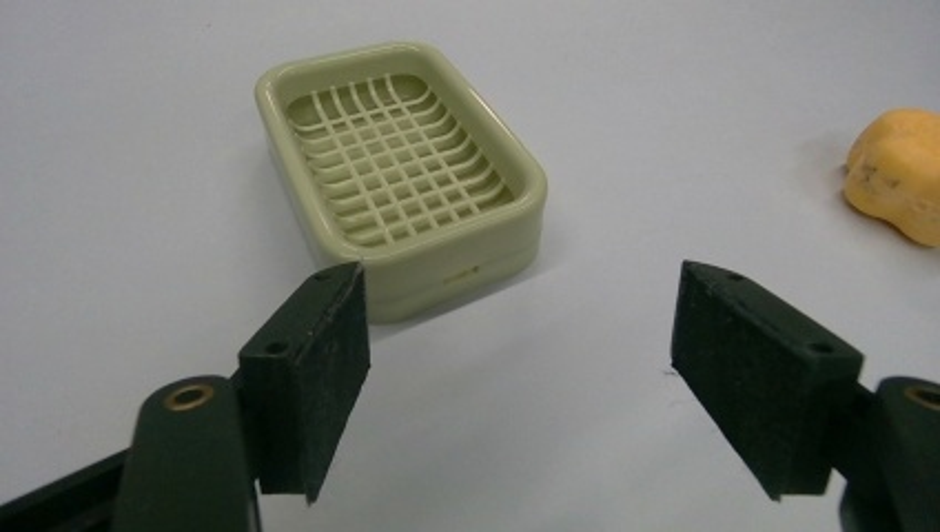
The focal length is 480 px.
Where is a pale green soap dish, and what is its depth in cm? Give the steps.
Position in the image: (415, 180)
Edges: (295, 210), (503, 126)
Span in pixels = sqrt((503 - 295)**2 + (210 - 126)**2) = 224 px
Physical span ~ 8.5 cm
Distance = focal length * physical span / span in pixels = 480 * 8.5 / 224 = 18.2 cm
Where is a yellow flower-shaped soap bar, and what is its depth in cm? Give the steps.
Position in the image: (892, 182)
Edges: (891, 111), (891, 222)
Span in pixels = 222 - 111 = 111 px
Physical span ~ 5.0 cm
Distance = focal length * physical span / span in pixels = 480 * 5.0 / 111 = 21.6 cm
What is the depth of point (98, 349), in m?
0.158
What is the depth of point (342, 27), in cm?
29.3
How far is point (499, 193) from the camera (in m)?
0.188
